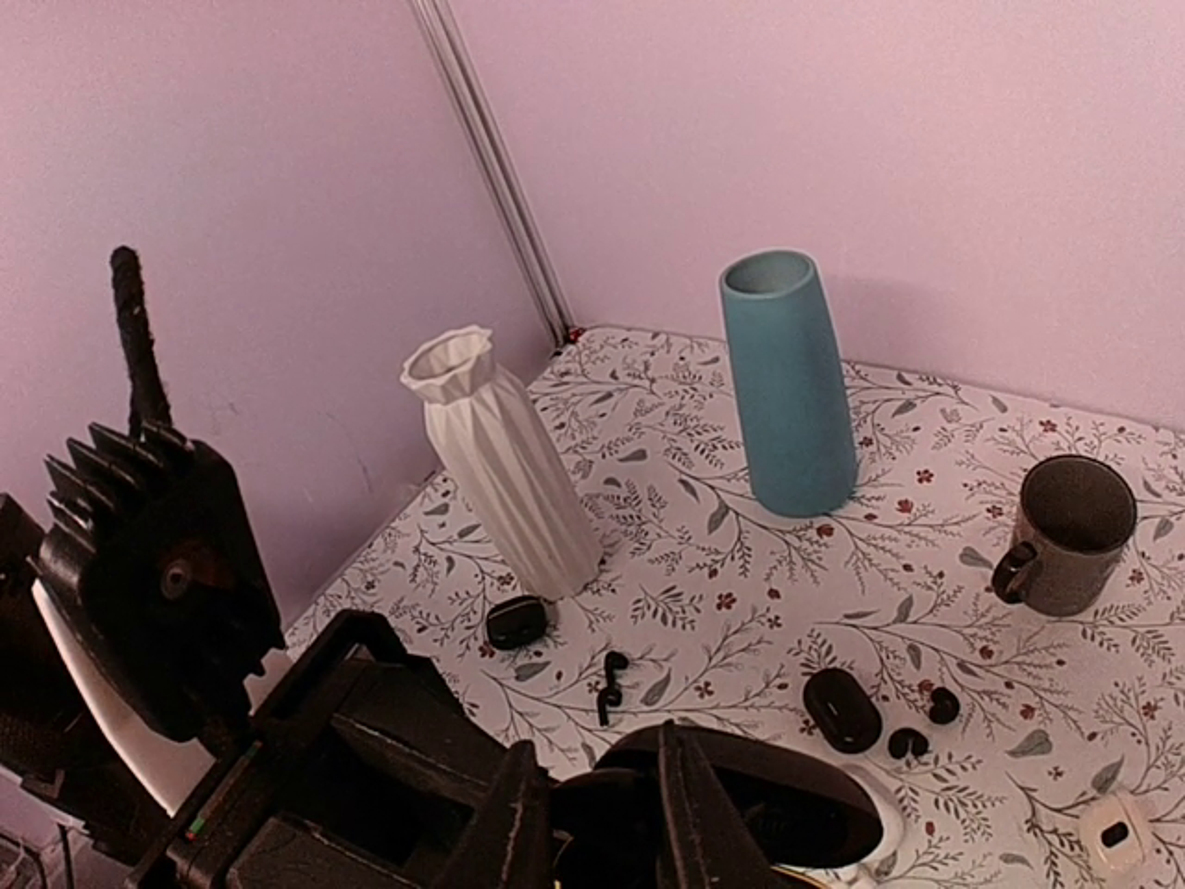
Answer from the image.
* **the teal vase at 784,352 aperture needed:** 0.082 metres.
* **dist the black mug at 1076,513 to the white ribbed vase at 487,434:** 0.441 metres.
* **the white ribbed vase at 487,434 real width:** 0.077 metres.
